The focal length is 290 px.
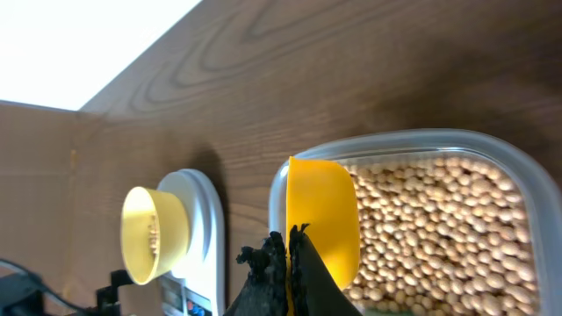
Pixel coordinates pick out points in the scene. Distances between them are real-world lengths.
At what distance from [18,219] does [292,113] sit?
3.232 ft

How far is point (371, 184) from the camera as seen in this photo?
19.2cm

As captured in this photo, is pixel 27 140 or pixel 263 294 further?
pixel 27 140

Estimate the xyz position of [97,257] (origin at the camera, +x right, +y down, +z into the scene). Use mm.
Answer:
(-466, 260, 725)

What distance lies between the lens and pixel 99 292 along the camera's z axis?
0.385m

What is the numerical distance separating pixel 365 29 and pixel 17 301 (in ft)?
1.514

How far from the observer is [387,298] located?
179mm

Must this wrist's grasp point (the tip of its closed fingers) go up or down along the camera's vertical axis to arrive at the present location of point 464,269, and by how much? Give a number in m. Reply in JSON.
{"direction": "down", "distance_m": 0.028}

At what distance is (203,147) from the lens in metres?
0.417

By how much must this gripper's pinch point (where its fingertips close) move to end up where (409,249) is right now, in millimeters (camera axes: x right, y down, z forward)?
(81, 23, 80)

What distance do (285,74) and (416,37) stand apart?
0.136 metres

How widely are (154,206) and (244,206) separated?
0.103 m

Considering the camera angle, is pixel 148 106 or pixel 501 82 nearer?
pixel 501 82

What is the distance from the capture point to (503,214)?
144 millimetres

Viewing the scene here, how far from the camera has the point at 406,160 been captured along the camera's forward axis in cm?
17.2

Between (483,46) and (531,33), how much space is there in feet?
0.079

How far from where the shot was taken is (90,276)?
2.480 feet

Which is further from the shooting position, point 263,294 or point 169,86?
point 169,86

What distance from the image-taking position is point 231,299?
0.354m

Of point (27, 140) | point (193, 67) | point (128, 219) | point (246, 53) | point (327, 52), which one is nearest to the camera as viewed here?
point (327, 52)

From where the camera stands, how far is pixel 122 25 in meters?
0.502

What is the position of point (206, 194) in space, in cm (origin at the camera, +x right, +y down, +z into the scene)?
(-9.1, 4.8, 36.2)

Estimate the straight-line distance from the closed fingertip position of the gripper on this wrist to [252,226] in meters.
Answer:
0.247

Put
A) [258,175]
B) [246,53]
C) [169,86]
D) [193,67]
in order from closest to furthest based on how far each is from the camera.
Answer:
[258,175] → [246,53] → [193,67] → [169,86]

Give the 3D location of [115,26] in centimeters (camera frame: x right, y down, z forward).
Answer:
(-29.3, -23.3, 50.7)

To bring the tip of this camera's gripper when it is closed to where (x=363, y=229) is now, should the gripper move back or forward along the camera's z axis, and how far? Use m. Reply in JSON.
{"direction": "forward", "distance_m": 0.100}

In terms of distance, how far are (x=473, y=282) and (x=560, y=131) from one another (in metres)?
0.102
